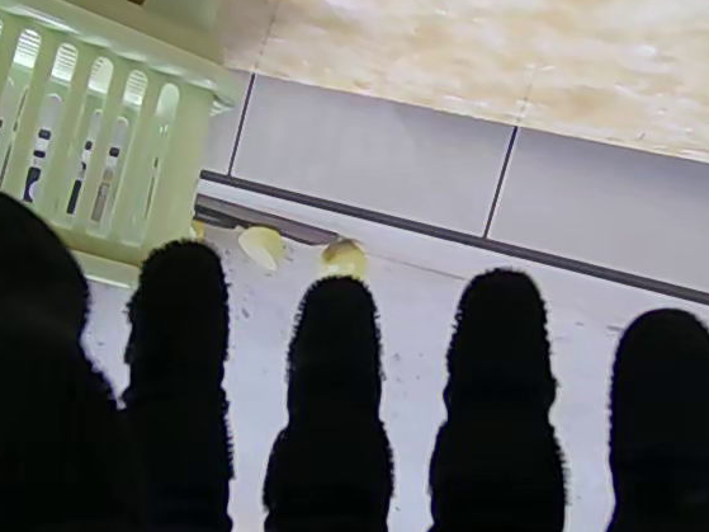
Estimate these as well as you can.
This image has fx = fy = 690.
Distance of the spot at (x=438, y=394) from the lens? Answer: 22.5 inches
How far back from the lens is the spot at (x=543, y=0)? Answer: 13.2 inches
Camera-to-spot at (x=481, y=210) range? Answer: 22.7 inches
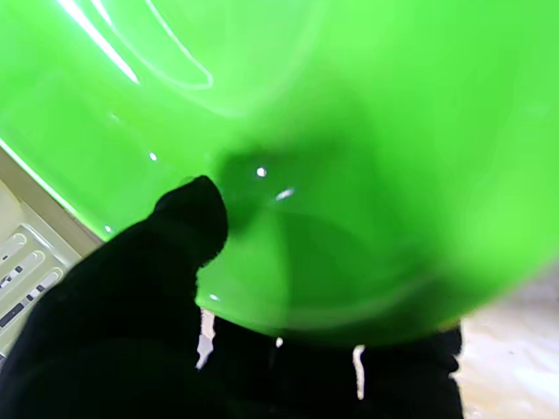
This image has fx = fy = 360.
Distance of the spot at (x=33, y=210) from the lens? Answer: 10.2 inches
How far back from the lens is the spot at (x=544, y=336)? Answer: 4.6 inches
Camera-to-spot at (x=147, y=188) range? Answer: 5.4 inches
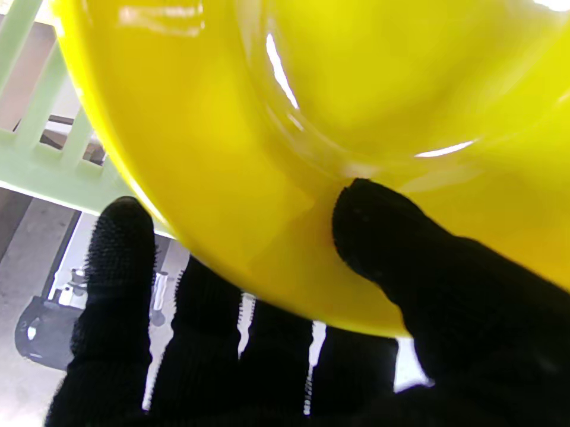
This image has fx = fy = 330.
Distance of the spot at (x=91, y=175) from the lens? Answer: 6.2 inches
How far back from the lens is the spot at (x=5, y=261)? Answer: 11.0 inches
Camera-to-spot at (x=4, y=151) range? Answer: 5.3 inches
